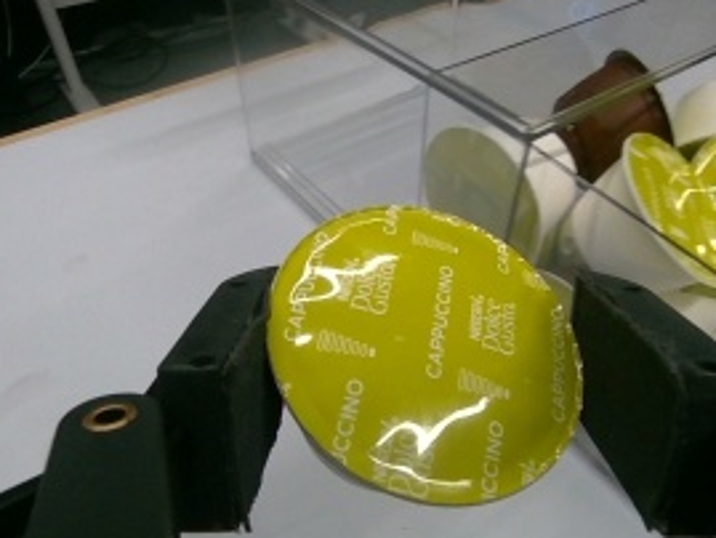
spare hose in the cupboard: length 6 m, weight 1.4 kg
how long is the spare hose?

the spare hose is 6 m long.

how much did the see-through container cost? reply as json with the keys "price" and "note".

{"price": null, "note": "can't tell the price from the photo"}

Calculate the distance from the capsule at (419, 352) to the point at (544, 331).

about 2.3 cm

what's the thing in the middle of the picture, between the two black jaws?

it's a dolce gusto cappuccino capsule with a shiny yellow-green lid.

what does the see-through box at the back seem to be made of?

clear plastic

